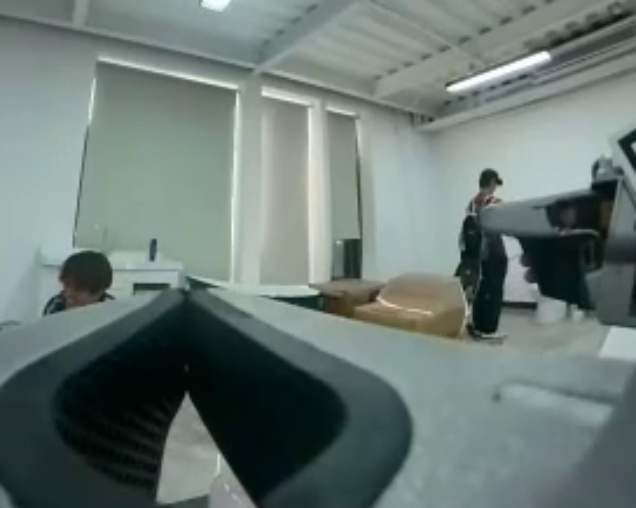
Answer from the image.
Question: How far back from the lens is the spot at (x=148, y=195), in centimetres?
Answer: approx. 290.0 centimetres

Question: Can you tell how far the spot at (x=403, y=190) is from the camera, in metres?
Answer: approx. 5.123 metres

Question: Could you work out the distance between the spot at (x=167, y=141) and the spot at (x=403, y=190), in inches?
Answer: approx. 132.3 inches

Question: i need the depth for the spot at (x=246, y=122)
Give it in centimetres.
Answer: approx. 343.1 centimetres

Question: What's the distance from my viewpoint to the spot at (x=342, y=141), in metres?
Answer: approx. 4.506 metres

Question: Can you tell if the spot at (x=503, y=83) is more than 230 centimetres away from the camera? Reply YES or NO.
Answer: YES

